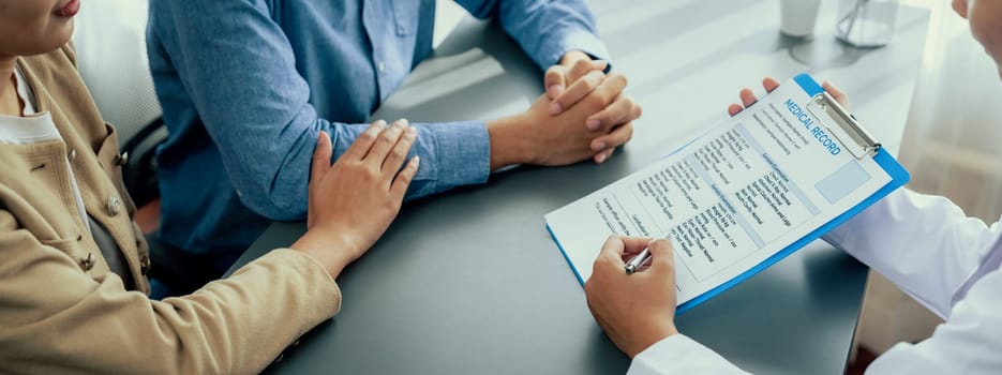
- the blue clipboard at (820, 230) overall length: 0.3 m
- the medical record form at (738, 193) actual length: 0.3 m
